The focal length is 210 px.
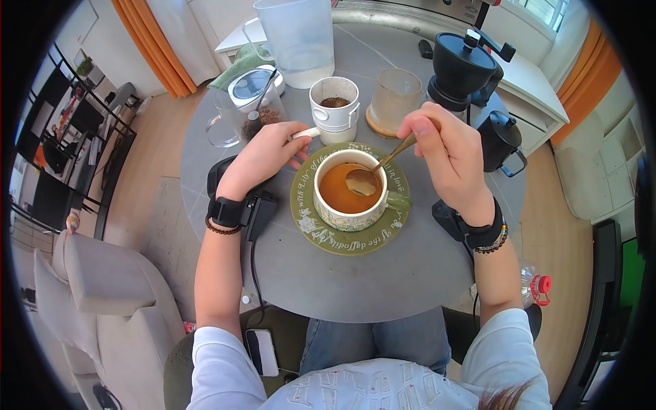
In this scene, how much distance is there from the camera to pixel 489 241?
0.187m

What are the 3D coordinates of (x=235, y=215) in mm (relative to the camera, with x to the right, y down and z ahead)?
(-117, 11, 239)

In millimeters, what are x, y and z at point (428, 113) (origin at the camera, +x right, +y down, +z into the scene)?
(74, -72, 137)

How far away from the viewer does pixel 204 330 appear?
0.206 metres

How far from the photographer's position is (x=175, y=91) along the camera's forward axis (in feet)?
3.497

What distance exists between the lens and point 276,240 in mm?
299

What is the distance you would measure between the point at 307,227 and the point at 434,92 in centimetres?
27.7

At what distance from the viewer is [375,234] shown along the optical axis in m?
0.266

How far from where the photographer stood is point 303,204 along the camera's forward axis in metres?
0.285

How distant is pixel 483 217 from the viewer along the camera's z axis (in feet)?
0.558

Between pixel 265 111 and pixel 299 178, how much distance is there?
172 millimetres

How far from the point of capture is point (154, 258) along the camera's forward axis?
87.7 cm

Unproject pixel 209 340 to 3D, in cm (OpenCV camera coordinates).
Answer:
(-15.8, 17.4, 19.7)

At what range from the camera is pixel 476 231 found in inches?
7.57
